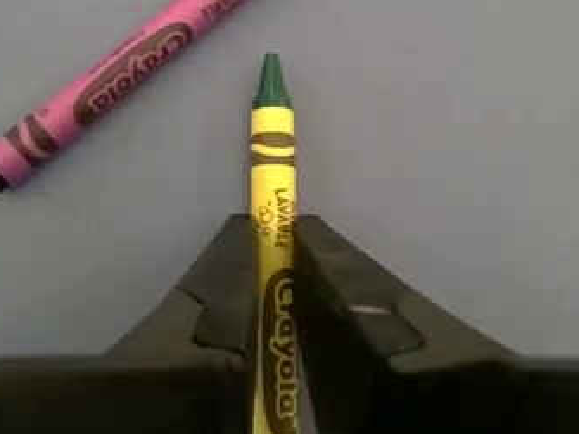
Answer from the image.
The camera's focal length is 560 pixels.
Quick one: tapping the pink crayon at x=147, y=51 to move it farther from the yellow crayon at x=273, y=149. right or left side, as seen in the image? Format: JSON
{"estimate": "right"}
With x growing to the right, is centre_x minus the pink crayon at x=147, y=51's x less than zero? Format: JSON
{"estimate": "no"}
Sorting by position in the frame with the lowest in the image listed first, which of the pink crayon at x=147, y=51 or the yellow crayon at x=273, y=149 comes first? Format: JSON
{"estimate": "the yellow crayon"}
